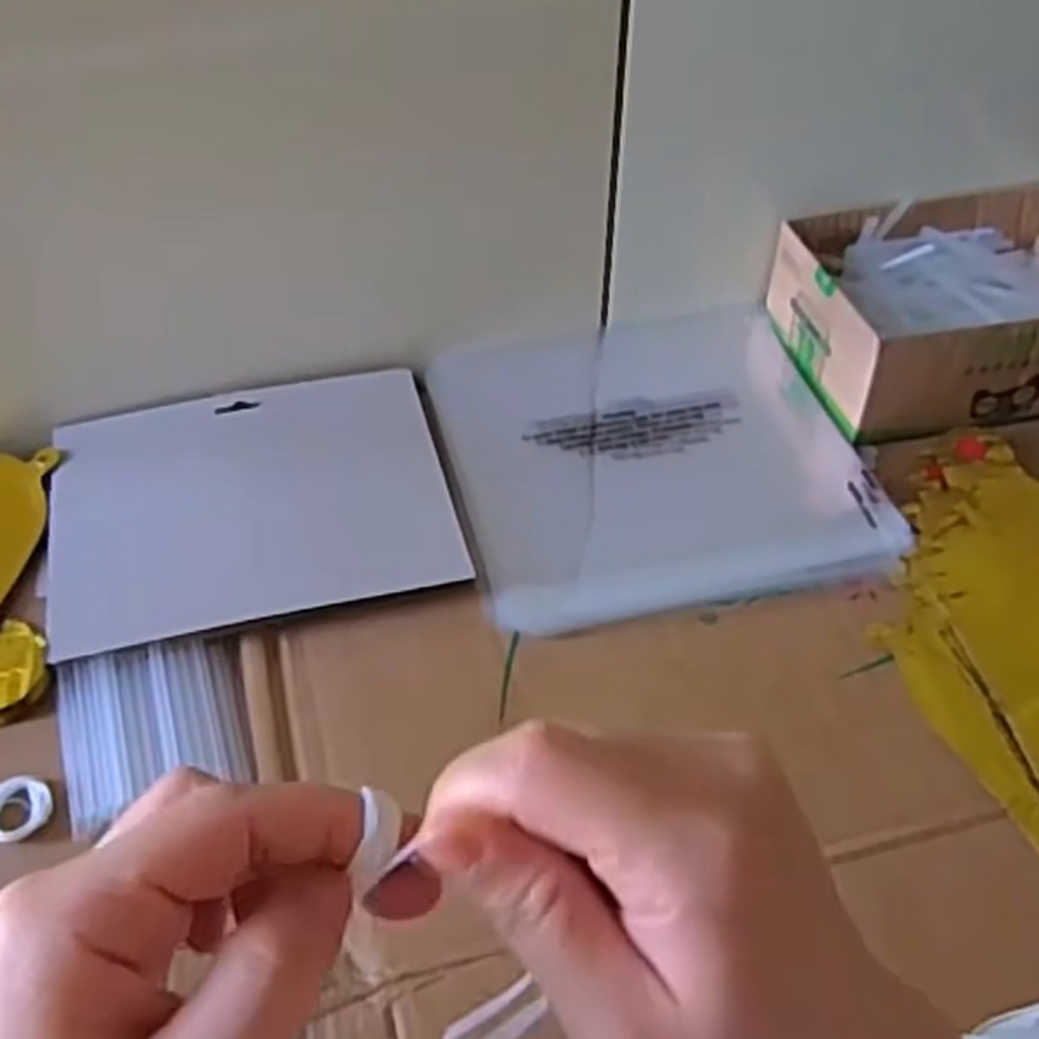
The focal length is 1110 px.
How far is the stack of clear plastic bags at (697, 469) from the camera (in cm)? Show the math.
Edges: (473, 551), (872, 475)
Real span ≈ 22.2 cm
Apparent span = √((872 - 473)² + (551 - 475)²) = 406 px
Distance from the camera = focal length · real span / apparent span = 1110 · 22.2 / 406 = 60.7 cm
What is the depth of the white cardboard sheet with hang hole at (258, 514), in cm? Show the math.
Edges: (48, 552), (444, 474)
Real span ≈ 20.6 cm
Apparent span = √((444 - 48)² + (552 - 474)²) = 404 px
Distance from the camera = focal length · real span / apparent span = 1110 · 20.6 / 404 = 56.6 cm
